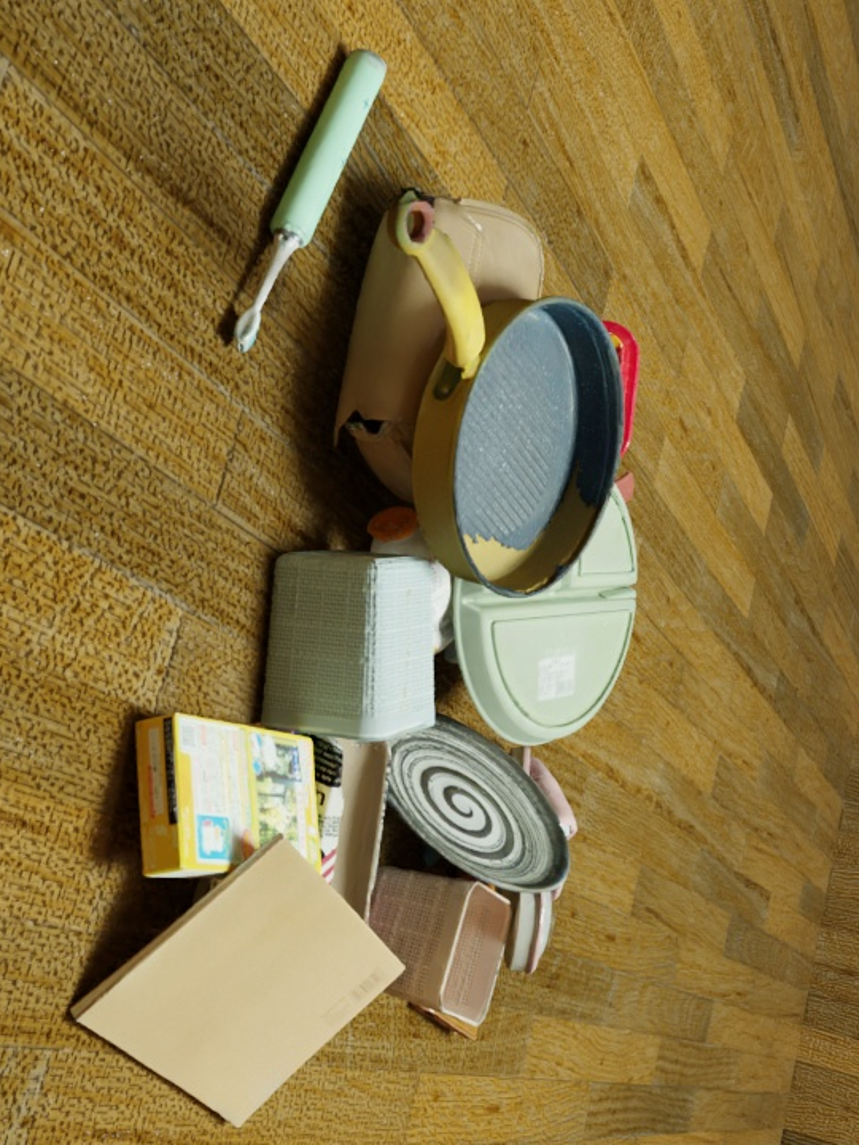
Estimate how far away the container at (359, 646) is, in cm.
93.5
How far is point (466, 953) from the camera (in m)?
1.224
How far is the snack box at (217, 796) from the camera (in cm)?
85.0
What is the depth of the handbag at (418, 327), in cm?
97.7
